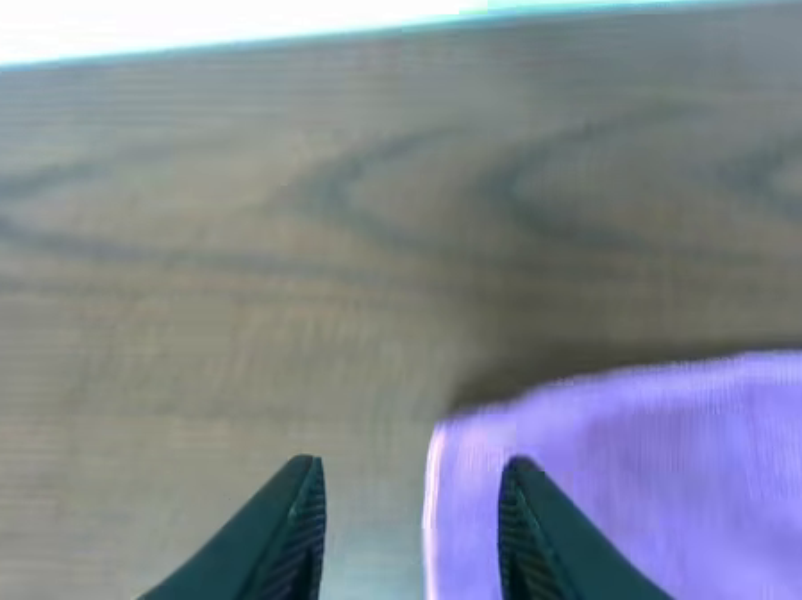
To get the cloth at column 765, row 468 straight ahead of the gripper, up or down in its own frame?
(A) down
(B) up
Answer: A
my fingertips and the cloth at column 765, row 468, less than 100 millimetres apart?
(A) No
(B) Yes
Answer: A
